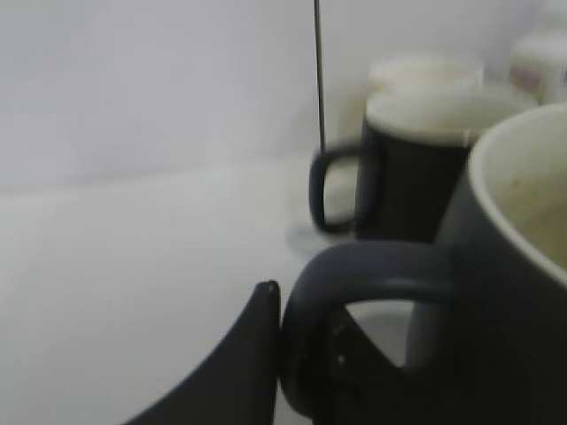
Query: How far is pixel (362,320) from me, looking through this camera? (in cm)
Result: 20.5 centimetres
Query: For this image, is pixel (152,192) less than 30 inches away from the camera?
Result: yes
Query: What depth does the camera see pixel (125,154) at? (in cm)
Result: 36.0 centimetres
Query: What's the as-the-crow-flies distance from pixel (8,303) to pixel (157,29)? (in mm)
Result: 205 millimetres
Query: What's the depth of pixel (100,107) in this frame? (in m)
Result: 0.339 metres
